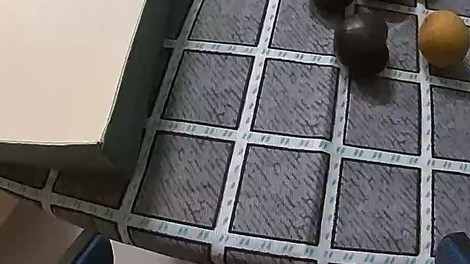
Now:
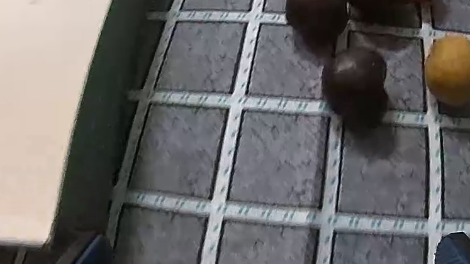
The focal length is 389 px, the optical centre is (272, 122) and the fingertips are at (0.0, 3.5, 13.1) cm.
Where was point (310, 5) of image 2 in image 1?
out of view
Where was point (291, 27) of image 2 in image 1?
out of view
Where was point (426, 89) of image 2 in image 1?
[419, 54]
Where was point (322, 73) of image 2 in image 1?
[333, 34]
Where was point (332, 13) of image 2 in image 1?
out of view
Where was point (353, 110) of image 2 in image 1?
[359, 65]
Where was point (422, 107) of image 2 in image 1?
[415, 68]
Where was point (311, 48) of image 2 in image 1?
[324, 15]
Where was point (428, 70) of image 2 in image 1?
[421, 38]
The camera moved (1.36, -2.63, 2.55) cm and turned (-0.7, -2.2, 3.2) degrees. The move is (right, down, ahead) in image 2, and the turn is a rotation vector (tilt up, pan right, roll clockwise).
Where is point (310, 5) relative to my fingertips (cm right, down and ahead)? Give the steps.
In image 1: out of view, so can't triangulate
Estimated depth ≈ 14.8 cm
Right of the camera ≈ 1.5 cm
Down from the camera ≈ -4.6 cm
From the fingertips = (right, down, depth) - fingertips = (1.5, -4.6, 14.8) - (0.0, 3.5, 13.1) = (1.5, -8.1, 1.7) cm
Would the fingertips close on that exact spot? no
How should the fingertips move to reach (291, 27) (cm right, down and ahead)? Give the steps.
In image 1: out of view, so can't triangulate
Estimated depth ≈ 16.6 cm
Right of the camera = (x - centre x) * depth / focal length = (291 - 272) * 16.6 / 389 = 0.8 cm
Down from the camera = (y - centre y) * depth / focal length = (27 - 122) * 16.6 / 389 = -4.1 cm
From the fingertips = (right, down, depth) - fingertips = (0.8, -4.1, 16.6) - (0.0, 3.5, 13.1) = (0.8, -7.6, 3.5) cm
Would the fingertips close on that exact spot? no
